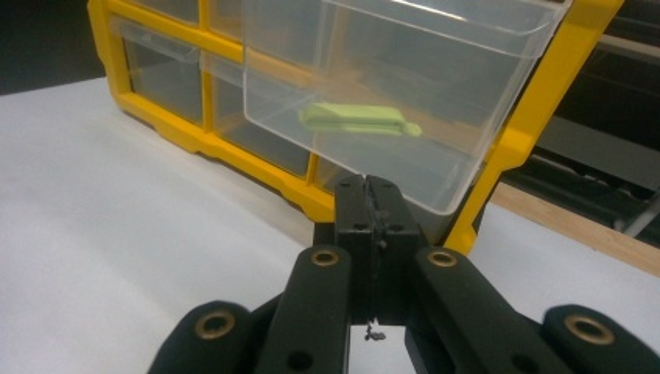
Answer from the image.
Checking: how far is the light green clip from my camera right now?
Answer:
The light green clip sits about 5.5in away.
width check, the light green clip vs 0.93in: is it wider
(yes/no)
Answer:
No
